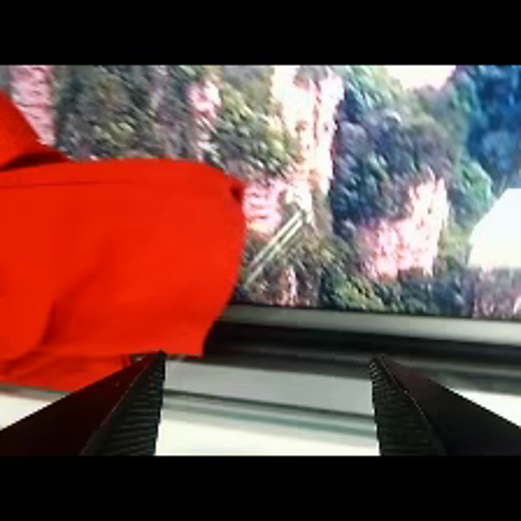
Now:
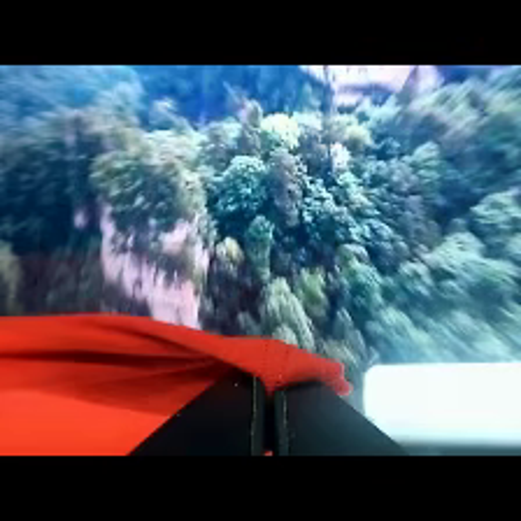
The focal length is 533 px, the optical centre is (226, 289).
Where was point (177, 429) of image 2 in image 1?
on the gripper
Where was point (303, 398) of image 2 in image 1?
on the gripper
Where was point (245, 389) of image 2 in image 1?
on the gripper
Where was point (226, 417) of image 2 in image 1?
on the gripper
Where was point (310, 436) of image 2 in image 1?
on the gripper
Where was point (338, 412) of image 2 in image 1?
on the gripper
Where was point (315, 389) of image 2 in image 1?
on the gripper
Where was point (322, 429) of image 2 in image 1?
on the gripper
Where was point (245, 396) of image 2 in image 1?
on the gripper
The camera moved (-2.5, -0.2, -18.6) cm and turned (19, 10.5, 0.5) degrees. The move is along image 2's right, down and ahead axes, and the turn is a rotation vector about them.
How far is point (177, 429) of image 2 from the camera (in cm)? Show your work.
Same point in image 1: it moves with the camera, so can't triangulate
Depth by eye ≈ 10.9 cm
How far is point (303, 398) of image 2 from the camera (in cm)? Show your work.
Same point in image 1: it moves with the camera, so can't triangulate
Depth by eye ≈ 12.7 cm
